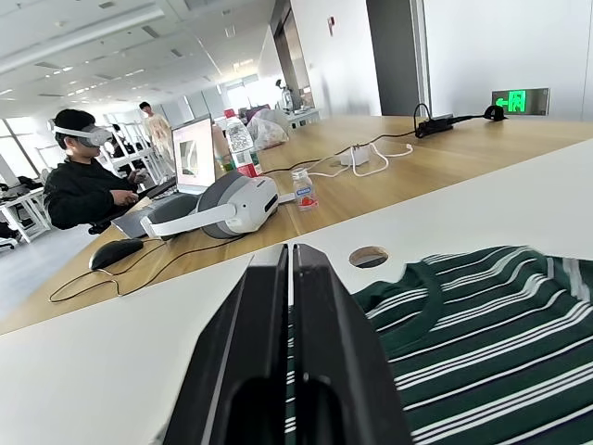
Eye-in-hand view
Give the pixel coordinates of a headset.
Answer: (227, 206)
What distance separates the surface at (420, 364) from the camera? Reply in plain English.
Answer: The surface at (420, 364) has a depth from the camera of 8.4 in.
